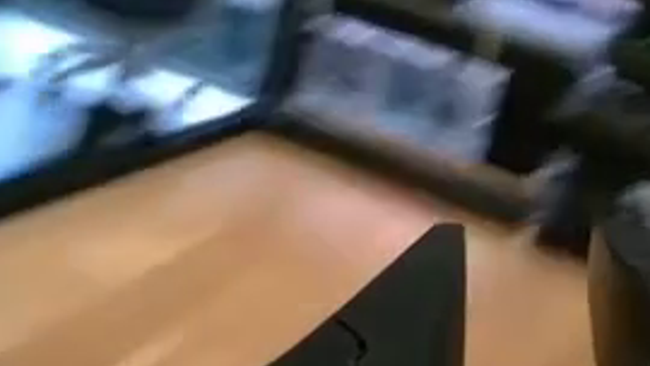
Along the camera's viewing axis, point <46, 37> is 3.350 m out.
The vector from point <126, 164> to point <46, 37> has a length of 2.909 m.
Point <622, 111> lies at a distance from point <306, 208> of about 0.305 m.
